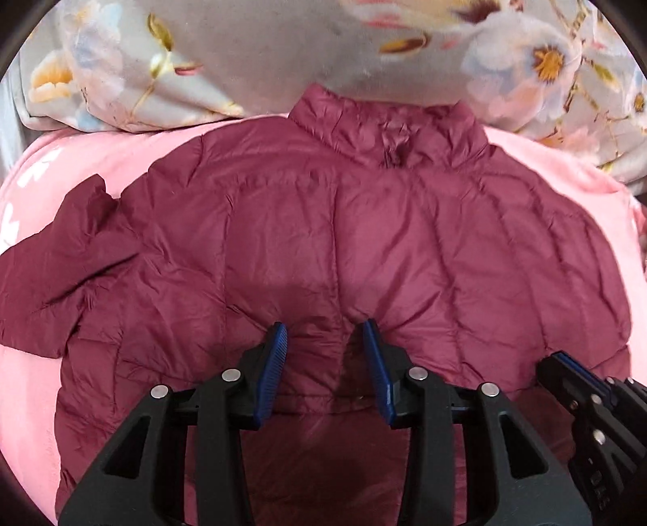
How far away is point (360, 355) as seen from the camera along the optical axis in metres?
0.109

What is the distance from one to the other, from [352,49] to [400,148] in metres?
0.125

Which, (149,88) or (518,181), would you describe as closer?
(518,181)

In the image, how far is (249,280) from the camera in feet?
0.424

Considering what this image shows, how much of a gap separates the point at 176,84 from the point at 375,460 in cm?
39.8

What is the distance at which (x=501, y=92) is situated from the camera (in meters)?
0.193

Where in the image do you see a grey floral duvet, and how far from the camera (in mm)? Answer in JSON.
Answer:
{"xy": [251, 53], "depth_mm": 196}

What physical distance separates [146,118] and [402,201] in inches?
13.95

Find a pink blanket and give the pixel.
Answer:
[41, 194]

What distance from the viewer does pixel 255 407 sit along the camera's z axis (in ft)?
0.208

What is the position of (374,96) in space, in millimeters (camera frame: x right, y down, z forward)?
(61, -198, 245)

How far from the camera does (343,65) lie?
209 millimetres

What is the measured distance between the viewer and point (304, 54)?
0.651 feet

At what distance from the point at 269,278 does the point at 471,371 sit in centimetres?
11.9

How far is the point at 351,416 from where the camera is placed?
9.4cm

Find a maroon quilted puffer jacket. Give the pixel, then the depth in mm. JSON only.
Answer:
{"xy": [364, 226], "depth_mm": 151}

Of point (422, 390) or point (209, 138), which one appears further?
point (209, 138)

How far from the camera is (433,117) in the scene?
0.683ft

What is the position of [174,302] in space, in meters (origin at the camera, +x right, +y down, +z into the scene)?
(-0.085, 0.023, 0.121)

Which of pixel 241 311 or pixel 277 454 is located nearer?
pixel 277 454
